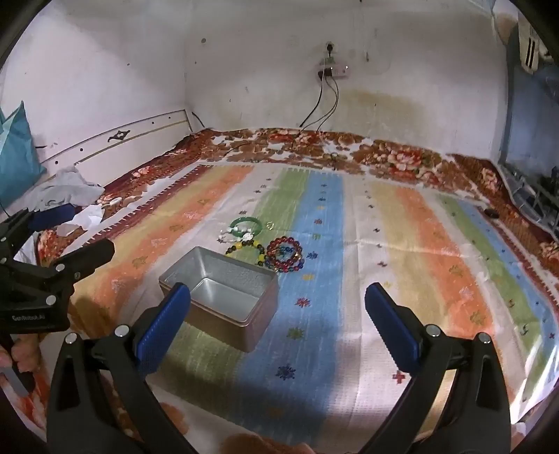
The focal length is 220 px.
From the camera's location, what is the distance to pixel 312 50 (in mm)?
880

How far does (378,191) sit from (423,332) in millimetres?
685

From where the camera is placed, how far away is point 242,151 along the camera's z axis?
3.317ft

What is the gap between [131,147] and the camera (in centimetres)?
87.6

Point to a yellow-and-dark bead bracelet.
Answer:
(246, 250)

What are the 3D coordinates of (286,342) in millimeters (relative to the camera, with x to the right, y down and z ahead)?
(9, 151, 251)

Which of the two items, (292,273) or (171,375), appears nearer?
(171,375)

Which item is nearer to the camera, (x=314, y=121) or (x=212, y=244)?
(x=212, y=244)

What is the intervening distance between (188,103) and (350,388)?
165.7 cm

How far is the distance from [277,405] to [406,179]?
2.979 feet

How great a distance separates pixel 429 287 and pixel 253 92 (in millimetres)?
1299

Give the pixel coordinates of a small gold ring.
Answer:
(269,226)

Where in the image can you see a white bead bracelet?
(232, 238)

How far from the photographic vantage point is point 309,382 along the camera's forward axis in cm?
20.0

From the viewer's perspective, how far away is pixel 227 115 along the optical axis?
1.241 metres

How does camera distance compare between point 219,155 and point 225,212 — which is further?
point 219,155

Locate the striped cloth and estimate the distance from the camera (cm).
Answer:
(402, 227), 48.5 cm

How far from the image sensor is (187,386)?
0.191 m

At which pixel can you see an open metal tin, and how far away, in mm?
[224, 297], 314 mm

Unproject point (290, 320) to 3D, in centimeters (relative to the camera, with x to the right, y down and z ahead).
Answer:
(1.6, 13.3, 28.3)

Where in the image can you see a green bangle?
(245, 224)

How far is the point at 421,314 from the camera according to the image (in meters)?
0.269

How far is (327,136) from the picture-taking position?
1077 millimetres
